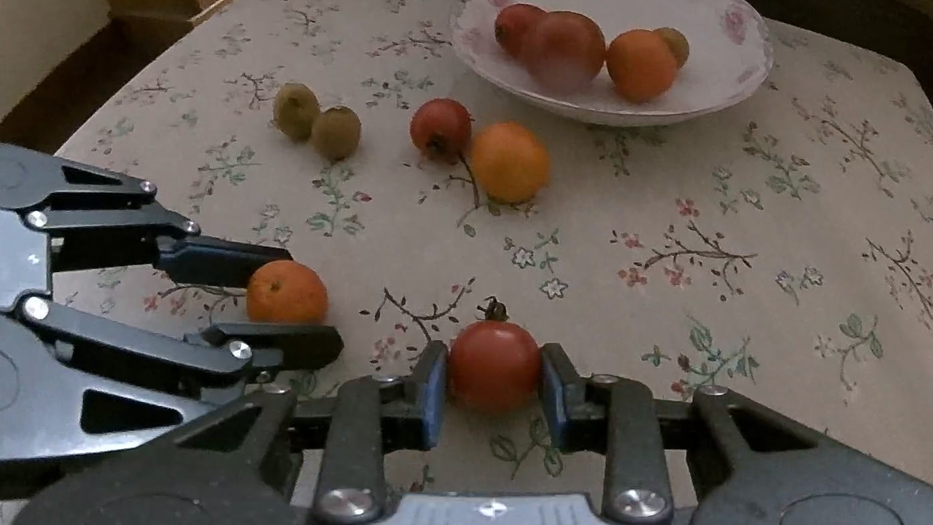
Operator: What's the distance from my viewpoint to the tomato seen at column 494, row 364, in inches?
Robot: 5 inches
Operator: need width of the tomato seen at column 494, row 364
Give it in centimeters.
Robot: 3 centimeters
